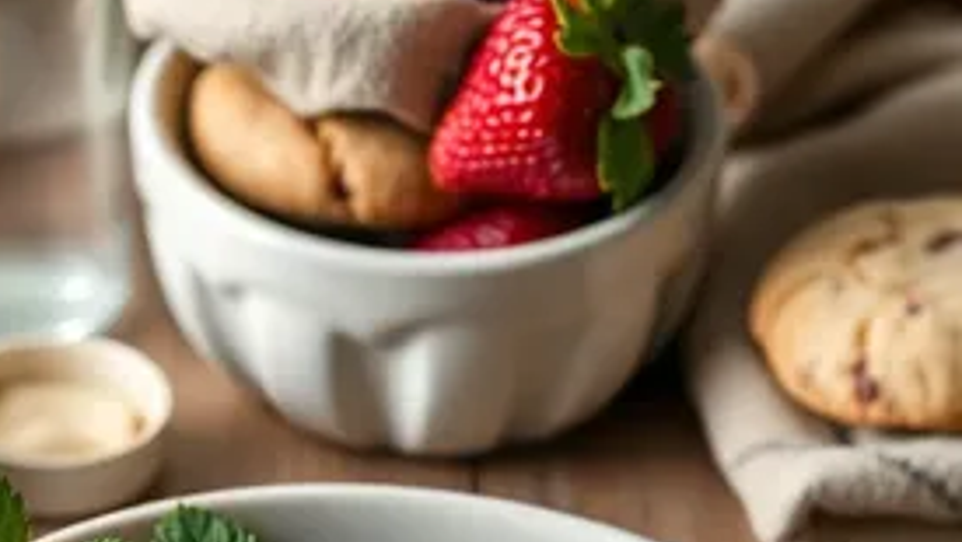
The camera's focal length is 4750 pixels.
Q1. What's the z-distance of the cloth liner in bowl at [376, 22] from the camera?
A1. 98.6 centimetres.

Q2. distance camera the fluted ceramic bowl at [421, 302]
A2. 100.6 centimetres.

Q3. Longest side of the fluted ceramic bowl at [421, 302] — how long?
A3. 11.2 centimetres.

